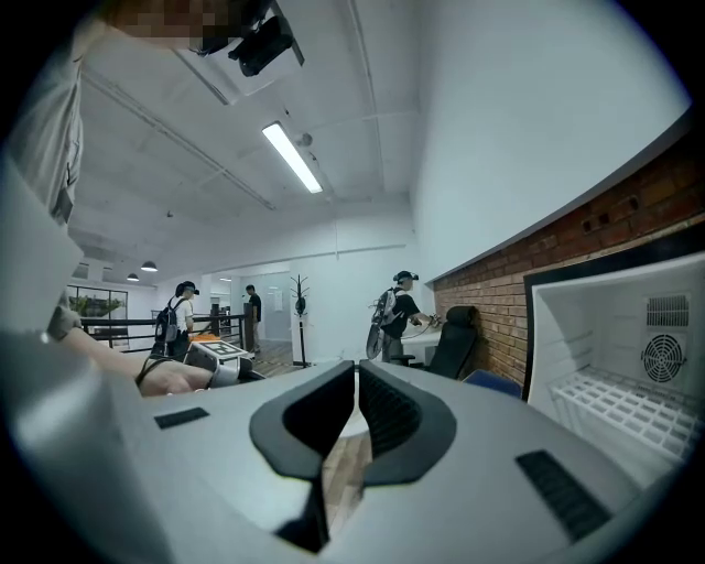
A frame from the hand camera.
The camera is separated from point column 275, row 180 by 248.9 cm.
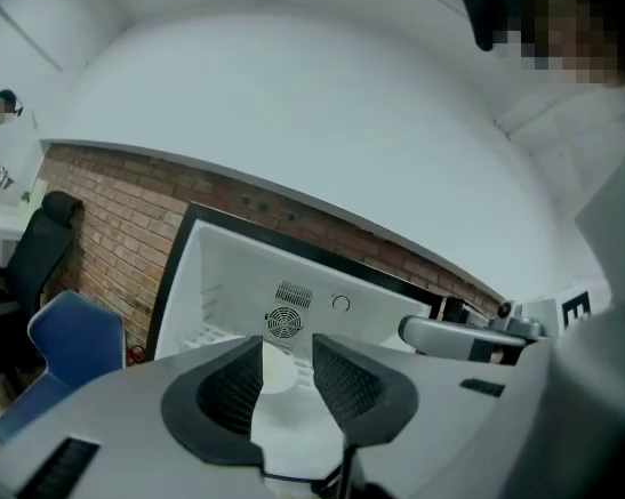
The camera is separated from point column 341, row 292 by 43.3 cm.
